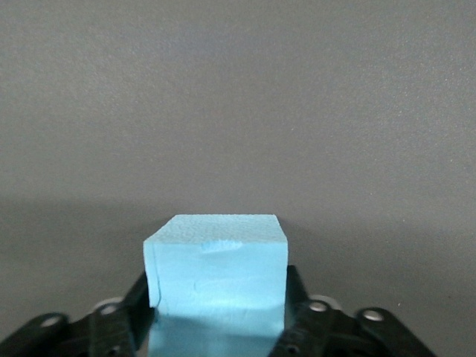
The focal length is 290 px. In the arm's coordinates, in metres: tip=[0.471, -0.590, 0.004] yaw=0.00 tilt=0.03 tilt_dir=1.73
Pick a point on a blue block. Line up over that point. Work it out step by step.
Blue block: at (216, 267)
Spot straight below the gripper: (222, 290)
Error right in the image ≈ 0.001 m
Error up in the image ≈ 0.027 m
Image right, in the arm's axes = (cos(yaw), sin(yaw)) = (cos(0.00), sin(0.00)) = (1.000, 0.000)
Image up, in the arm's axes = (-sin(yaw), cos(yaw)) = (0.000, 1.000)
Move = error right × image right + error up × image up = 0.001 × (1.000, 0.000) + 0.027 × (0.000, 1.000) = (0.001, 0.027) m
Target = tip + move = (0.471, -0.590) + (0.001, 0.027) = (0.472, -0.563) m
Length of the move = √(0.001² + 0.027²) = 0.027 m
Lined up before the move (within 0.02 m)? 0.027 ≥ 0.02, so no
